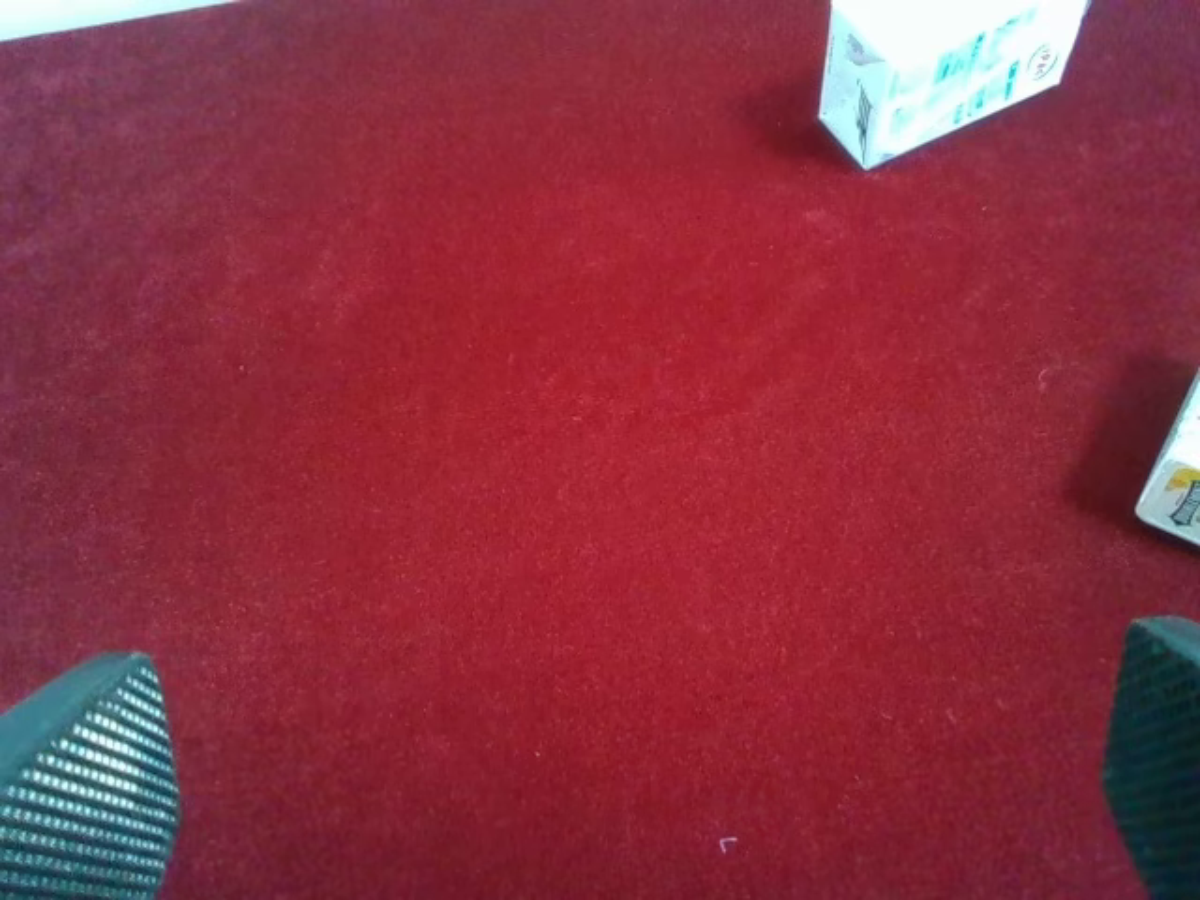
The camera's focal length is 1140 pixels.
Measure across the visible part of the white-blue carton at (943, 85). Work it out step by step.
Actual size ~ 11.4 cm
Edges: (822, 85), (1056, 85)
Size in pixels = 1056 - 822 = 234 px
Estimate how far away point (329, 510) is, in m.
0.43
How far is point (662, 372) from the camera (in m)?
0.46
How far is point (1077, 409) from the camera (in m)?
0.44
